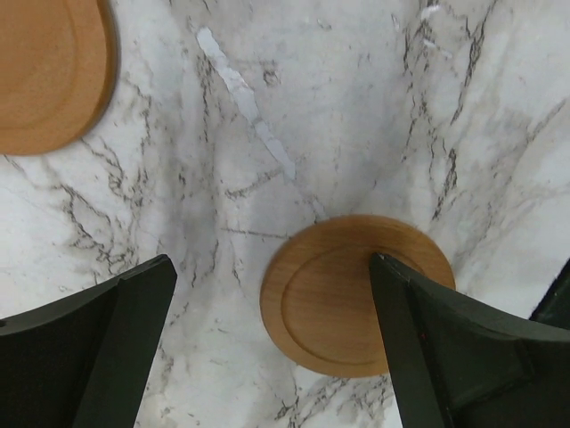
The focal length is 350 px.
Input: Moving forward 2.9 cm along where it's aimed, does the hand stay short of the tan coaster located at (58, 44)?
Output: Yes
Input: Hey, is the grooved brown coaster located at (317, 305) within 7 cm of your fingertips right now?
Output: Yes
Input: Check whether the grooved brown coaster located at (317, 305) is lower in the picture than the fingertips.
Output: Yes
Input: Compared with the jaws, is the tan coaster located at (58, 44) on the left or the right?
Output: left
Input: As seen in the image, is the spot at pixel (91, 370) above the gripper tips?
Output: No
